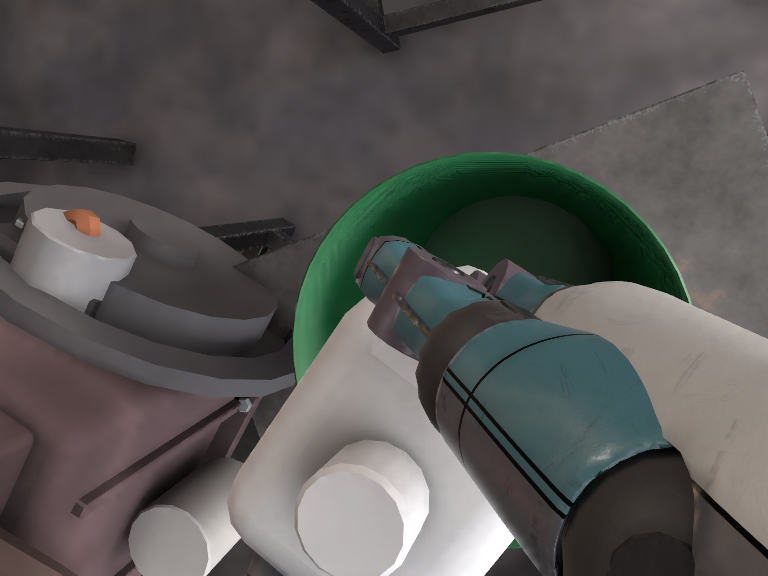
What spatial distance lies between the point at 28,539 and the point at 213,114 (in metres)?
1.222

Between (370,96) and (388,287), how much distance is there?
1395 mm

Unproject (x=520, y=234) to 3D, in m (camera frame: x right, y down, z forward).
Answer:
(0.143, -0.056, 0.756)

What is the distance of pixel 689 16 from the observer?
135.5 cm

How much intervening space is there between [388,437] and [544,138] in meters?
1.283

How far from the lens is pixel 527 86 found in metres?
1.442

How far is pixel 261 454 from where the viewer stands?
0.277 meters

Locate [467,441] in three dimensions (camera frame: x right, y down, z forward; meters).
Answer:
(0.014, 0.026, 0.123)

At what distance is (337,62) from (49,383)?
1.130 m

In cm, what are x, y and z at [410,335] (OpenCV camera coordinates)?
(0.6, 1.1, 16.8)

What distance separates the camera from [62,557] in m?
0.599

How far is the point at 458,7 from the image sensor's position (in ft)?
4.325

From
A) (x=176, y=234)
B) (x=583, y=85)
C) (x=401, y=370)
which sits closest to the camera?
(x=401, y=370)

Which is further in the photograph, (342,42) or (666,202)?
(342,42)

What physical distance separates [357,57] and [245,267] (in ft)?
2.703

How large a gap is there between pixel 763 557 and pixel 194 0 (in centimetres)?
170.8

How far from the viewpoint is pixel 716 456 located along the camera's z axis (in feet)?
0.283

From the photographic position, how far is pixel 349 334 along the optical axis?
10.24 inches

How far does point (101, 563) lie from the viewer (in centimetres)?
70.8

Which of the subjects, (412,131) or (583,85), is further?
(412,131)

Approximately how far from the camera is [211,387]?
2.135 ft

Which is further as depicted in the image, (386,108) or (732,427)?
(386,108)

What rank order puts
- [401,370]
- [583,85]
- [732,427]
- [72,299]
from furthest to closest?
[583,85] → [72,299] → [401,370] → [732,427]
